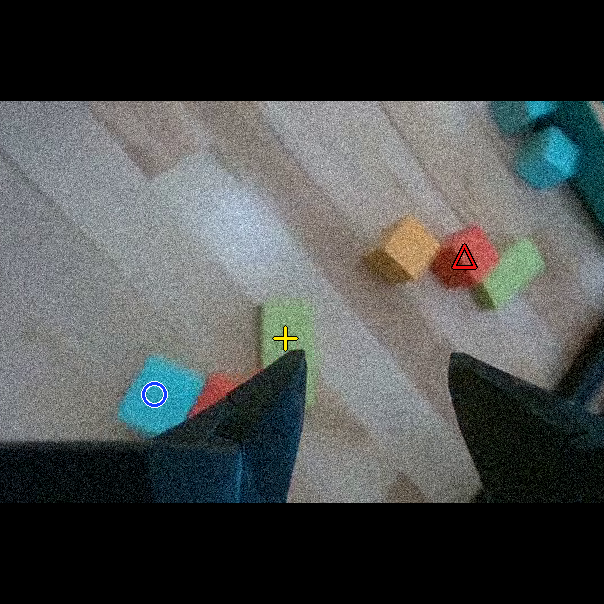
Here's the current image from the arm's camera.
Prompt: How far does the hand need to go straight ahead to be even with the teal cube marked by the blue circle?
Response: 4.9 cm

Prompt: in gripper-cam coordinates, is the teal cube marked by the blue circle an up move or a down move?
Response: down

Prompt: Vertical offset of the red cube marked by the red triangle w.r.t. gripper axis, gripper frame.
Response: up 0.3 cm

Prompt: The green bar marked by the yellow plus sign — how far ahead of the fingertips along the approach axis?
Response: 9.9 cm

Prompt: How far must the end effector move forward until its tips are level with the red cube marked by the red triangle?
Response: 13.5 cm

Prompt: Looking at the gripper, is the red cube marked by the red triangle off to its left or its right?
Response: right

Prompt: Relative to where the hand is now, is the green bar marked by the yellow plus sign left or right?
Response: left

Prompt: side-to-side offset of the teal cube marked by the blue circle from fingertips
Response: left 10.2 cm

